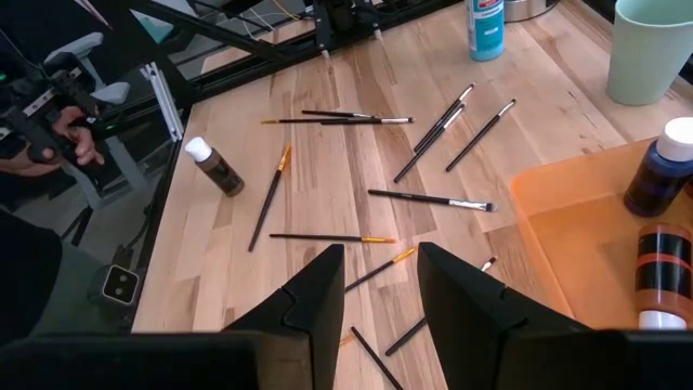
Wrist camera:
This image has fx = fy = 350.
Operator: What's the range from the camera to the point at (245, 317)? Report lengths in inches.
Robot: It's roughly 2.5 inches from the lens.
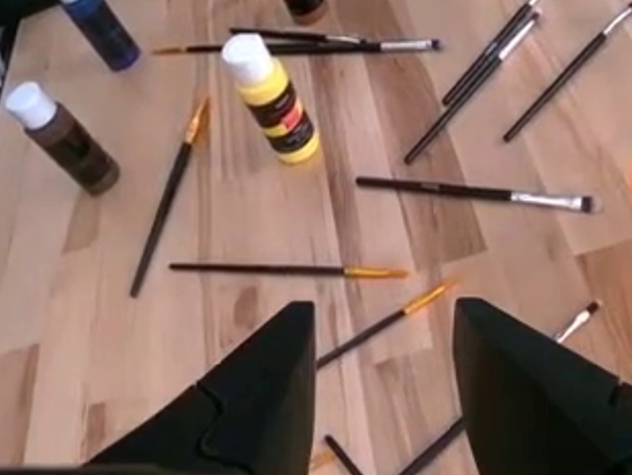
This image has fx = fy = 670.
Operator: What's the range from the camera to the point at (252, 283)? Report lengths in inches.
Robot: It's roughly 17.0 inches from the lens.
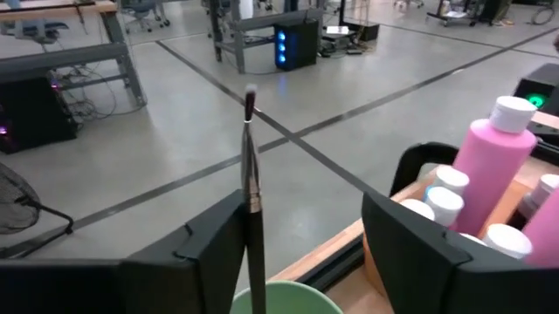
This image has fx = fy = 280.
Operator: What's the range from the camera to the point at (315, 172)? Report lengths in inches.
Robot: It's roughly 68.6 inches from the lens.
